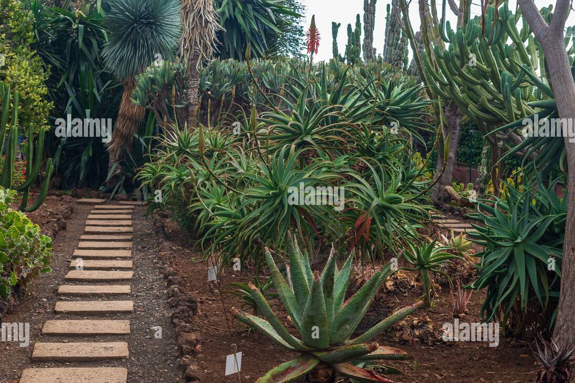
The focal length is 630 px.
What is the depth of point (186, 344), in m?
5.395
